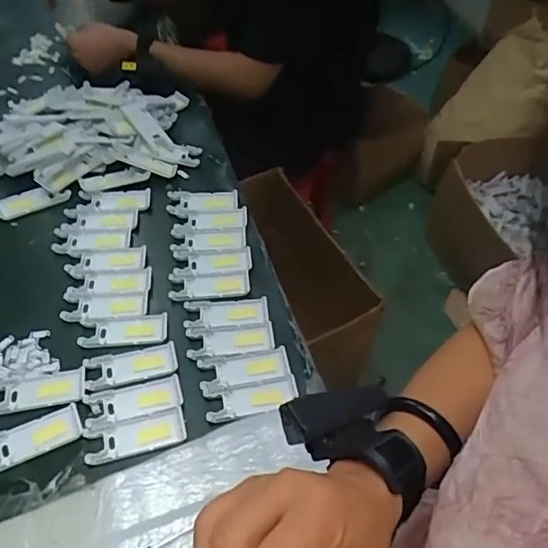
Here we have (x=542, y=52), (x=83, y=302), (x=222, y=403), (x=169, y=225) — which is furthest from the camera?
(x=542, y=52)

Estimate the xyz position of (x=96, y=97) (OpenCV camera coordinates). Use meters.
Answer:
(-0.307, -0.305, 0.928)

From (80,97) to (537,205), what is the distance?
1.35m

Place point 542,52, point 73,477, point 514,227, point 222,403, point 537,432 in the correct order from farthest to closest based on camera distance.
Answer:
1. point 542,52
2. point 514,227
3. point 222,403
4. point 73,477
5. point 537,432

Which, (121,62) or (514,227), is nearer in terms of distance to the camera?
(121,62)

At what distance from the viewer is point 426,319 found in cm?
165.6

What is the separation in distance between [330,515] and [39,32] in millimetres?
1145

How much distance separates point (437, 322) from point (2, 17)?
54.58 inches

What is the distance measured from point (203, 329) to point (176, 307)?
0.165 feet

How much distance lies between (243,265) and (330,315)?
2.388ft

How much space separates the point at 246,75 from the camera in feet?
3.45

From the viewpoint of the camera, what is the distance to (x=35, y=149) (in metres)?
0.83

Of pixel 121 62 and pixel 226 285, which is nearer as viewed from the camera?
pixel 226 285

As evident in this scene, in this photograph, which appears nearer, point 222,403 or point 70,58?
point 222,403

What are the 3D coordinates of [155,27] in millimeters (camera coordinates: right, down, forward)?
(-239, -499, 1085)

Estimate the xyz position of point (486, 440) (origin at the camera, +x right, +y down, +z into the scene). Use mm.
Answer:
(108, 84, 272)

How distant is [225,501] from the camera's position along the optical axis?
11.75 inches

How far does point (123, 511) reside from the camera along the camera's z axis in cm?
51.6

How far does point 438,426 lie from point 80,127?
2.444ft

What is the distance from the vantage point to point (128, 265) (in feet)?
2.39

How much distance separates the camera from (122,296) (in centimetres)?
70.0

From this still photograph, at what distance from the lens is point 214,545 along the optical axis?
253 mm

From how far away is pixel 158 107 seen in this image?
90.0cm
